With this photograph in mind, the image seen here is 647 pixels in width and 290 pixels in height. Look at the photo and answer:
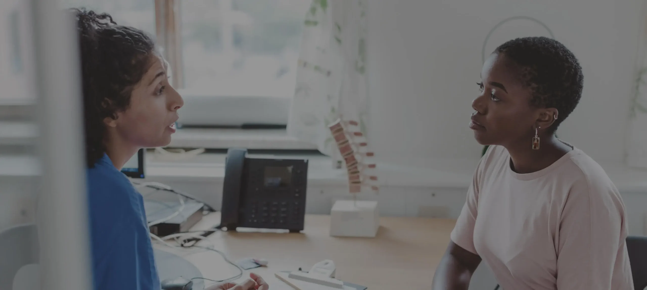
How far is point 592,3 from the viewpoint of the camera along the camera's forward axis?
1.86m

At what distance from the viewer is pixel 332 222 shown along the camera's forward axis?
5.31 feet

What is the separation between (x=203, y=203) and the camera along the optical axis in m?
1.82

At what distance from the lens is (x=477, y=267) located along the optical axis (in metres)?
1.50

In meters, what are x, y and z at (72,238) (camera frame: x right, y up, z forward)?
(-0.16, -0.06, 0.35)

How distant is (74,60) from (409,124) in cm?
172

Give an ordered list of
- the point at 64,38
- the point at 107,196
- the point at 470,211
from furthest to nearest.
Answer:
the point at 470,211 > the point at 107,196 > the point at 64,38

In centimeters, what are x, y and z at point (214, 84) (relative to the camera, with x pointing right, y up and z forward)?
(-46, 26, 229)

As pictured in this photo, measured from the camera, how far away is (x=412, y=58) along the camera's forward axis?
1.96 m

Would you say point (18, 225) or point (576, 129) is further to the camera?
point (576, 129)

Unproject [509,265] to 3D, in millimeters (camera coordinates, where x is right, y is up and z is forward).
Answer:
(382, -248, 1113)

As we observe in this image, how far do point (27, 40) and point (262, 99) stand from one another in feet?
6.11

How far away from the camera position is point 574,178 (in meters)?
1.00

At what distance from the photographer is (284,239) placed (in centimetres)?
158

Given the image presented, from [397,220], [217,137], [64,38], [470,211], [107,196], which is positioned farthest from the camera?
[217,137]

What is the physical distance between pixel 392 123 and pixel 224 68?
0.76m

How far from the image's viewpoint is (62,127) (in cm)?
33

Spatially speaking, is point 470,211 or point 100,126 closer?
point 100,126

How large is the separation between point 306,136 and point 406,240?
0.55 metres

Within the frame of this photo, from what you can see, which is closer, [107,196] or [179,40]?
[107,196]

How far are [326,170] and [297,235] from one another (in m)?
0.42

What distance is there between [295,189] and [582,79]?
34.3 inches

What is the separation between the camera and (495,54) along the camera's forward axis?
3.65 ft
